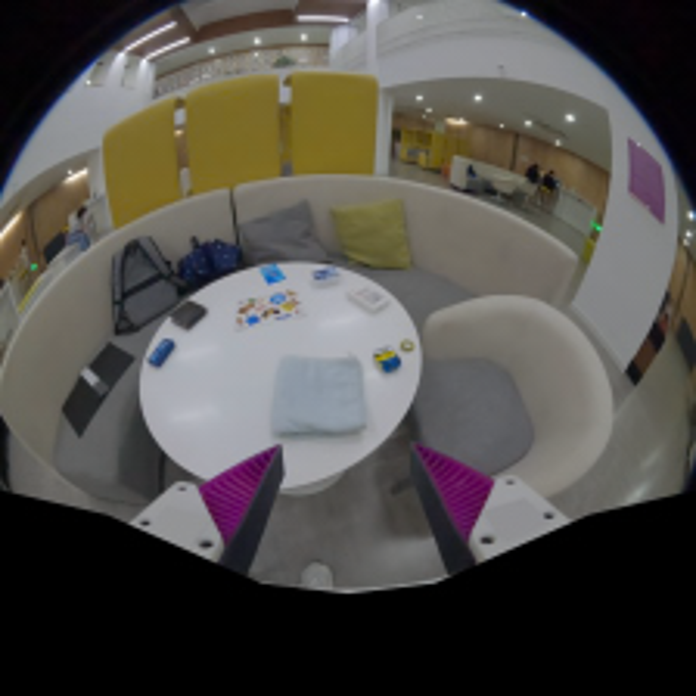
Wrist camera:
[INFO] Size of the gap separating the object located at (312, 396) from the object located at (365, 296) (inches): 7.6 in
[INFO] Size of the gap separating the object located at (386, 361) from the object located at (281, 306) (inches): 10.1 in
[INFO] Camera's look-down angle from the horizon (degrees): 48°
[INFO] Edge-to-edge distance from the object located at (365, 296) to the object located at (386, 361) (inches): 6.6 in
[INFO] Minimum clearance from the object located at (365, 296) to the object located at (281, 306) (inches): 5.8 in
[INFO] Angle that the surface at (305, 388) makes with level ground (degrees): 1°
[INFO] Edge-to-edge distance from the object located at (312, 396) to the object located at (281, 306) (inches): 6.3 in
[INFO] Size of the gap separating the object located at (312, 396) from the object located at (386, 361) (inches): 1.6 in
